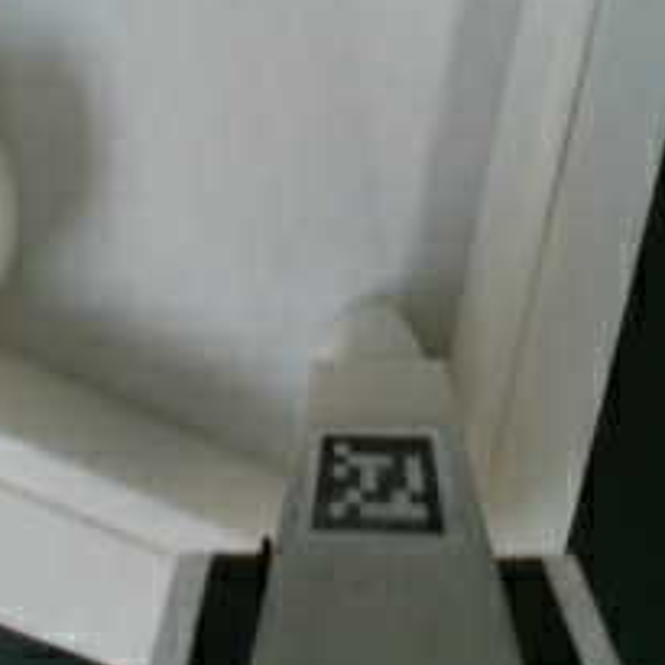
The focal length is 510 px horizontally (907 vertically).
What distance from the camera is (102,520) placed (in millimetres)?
125

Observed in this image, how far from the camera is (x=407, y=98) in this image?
0.438 feet

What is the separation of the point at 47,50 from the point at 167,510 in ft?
0.236

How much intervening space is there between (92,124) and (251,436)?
63 mm

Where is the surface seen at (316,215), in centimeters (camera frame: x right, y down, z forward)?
(-0.4, -1.8, 13.8)

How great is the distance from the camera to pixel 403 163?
0.136m

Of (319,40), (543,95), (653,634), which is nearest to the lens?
(543,95)

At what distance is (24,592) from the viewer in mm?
128

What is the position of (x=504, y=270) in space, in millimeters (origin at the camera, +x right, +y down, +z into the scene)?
(39, -8, 116)

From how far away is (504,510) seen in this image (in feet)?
0.406

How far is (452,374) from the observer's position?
14.0 cm

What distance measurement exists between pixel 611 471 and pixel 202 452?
120 millimetres

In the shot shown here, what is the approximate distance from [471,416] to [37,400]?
11.0 centimetres

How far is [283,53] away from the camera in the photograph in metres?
0.131

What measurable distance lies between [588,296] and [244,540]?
0.086m

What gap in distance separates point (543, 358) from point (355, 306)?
0.160ft

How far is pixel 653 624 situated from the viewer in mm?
162

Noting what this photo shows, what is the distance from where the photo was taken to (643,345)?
0.147 m

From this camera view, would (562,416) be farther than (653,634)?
No

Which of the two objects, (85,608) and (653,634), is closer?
(85,608)

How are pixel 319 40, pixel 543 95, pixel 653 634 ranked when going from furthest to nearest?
pixel 653 634, pixel 319 40, pixel 543 95

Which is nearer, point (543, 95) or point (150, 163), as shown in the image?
point (543, 95)

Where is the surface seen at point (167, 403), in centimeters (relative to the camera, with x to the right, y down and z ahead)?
(-4.7, 1.1, 14.6)
